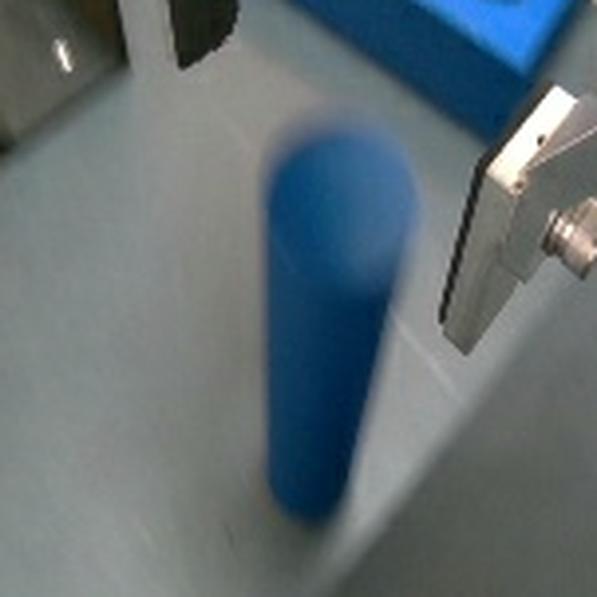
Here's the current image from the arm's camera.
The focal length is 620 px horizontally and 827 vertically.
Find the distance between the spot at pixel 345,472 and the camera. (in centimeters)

24.4 cm from the camera.

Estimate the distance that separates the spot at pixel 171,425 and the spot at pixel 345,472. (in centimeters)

About 9.1 cm apart.

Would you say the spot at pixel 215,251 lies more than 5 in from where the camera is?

yes

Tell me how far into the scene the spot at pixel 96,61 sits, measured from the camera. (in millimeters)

The depth is 371 mm.

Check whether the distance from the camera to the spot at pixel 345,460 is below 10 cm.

no

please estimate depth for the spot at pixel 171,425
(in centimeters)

About 29.0 cm from the camera.

